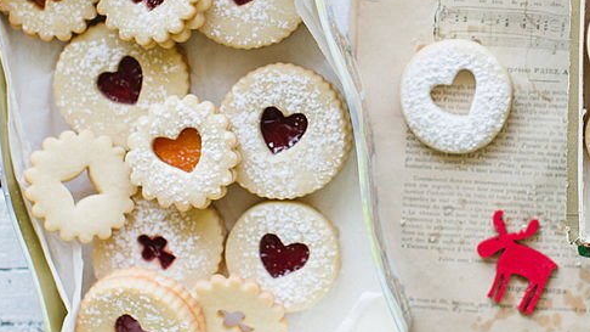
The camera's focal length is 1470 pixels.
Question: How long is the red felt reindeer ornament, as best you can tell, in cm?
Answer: 5.0

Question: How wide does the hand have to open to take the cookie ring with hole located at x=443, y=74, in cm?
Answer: 5.2

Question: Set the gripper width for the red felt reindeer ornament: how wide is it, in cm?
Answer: 3.2

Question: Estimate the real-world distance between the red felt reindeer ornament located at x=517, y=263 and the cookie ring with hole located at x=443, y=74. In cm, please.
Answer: 9.5

